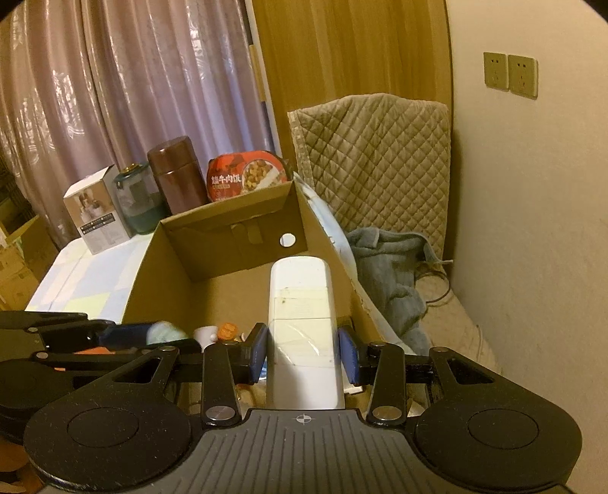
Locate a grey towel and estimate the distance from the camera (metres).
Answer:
(391, 266), 0.743 metres

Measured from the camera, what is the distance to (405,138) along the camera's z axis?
62.6 centimetres

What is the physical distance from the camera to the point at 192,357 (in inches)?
3.51

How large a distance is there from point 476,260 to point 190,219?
0.776 m

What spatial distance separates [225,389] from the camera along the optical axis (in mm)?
68

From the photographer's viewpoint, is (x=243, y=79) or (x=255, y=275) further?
(x=243, y=79)

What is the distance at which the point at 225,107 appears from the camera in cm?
127.0

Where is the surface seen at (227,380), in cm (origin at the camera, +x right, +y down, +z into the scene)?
(-2.1, 3.2, 7.2)

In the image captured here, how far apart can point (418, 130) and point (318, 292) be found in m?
0.641

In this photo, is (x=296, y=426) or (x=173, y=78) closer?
(x=296, y=426)

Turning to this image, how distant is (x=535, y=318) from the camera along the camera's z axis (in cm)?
51.1

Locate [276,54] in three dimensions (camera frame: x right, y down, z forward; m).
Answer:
(-0.059, -0.480, 0.524)

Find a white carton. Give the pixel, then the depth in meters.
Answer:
[95, 213], 0.566 meters

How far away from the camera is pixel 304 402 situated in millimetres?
114

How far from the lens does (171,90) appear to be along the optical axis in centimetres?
114.6

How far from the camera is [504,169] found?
0.532 meters

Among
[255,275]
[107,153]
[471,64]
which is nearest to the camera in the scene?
[255,275]

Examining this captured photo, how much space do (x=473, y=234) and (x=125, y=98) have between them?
1.677m

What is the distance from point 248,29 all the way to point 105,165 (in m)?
1.094
